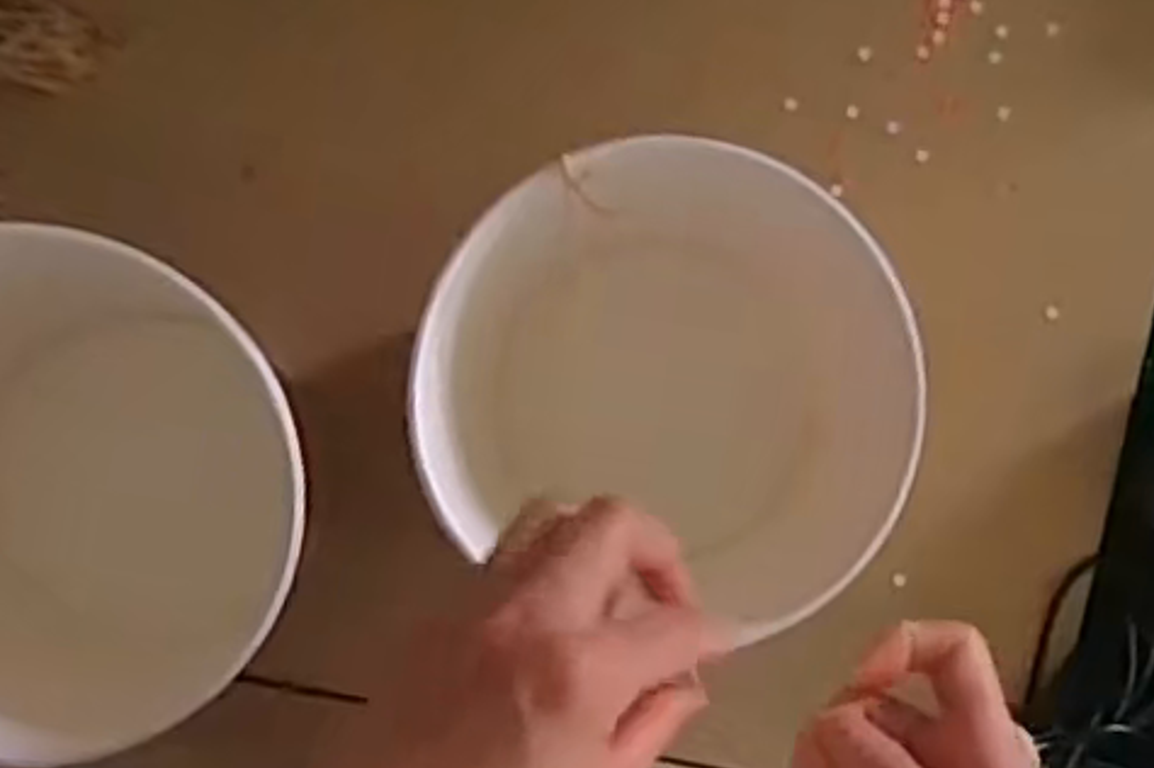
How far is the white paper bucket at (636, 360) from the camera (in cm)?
48.7
